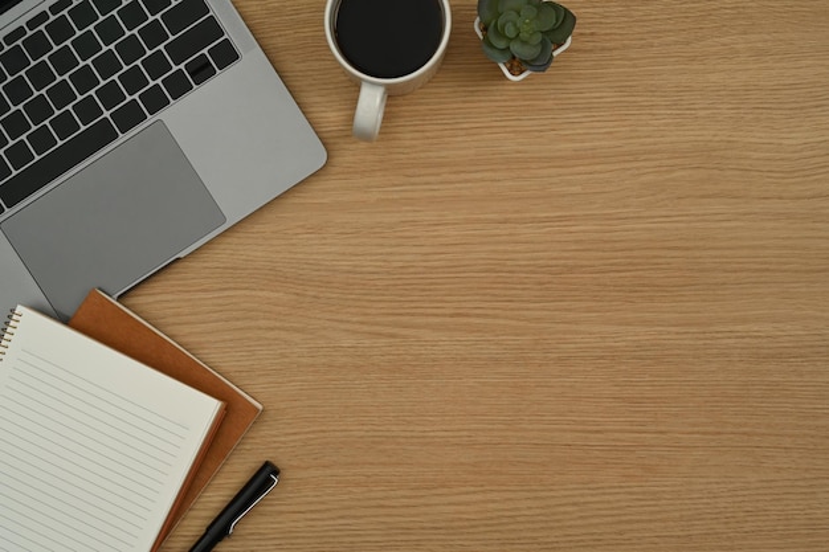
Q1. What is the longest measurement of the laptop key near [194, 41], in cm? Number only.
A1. 3.9

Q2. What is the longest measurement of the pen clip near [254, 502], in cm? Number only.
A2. 5.5

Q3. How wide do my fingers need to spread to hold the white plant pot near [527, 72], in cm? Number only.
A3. 5.7

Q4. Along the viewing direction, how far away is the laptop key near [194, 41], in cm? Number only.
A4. 84.9

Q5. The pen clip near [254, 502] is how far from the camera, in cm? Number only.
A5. 84.7

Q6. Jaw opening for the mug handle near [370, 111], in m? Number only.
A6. 0.017

